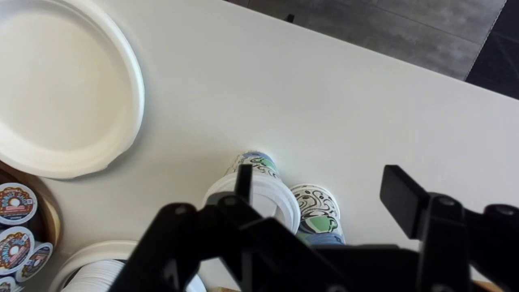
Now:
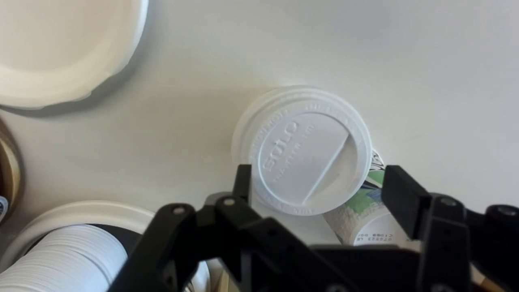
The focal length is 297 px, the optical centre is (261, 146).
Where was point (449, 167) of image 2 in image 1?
hidden
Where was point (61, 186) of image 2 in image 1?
[90, 230]
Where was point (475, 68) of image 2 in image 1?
[403, 125]
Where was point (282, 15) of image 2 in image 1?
[245, 98]
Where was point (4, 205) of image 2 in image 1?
[50, 248]
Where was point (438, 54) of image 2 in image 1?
[371, 118]
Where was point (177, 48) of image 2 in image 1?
[168, 127]
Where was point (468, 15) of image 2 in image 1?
[390, 88]
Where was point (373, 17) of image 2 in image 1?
[315, 94]
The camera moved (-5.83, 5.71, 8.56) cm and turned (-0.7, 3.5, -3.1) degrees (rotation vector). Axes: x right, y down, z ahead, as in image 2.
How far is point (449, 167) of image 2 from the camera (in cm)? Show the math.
In image 1: hidden, so can't triangulate
Estimated depth ≈ 33.6 cm
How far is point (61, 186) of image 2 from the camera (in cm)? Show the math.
In image 1: (90, 230)
Lens distortion: small
Corrected for the turn = (90, 230) rotated by (0.7, -3.5, 3.1) degrees = (61, 219)
Disparity in y = 219 − 186 = 33 px
Pixels from centre = 219 − 146 = 73 px
Depth = (focal length × move down − pixels from centre × move ahead) / disparity = (297 × 5.71 − 73 × 8.56) / 33 = (1695.87 − 624.88) / 33 = 1070.99 / 33 = 32.5 cm
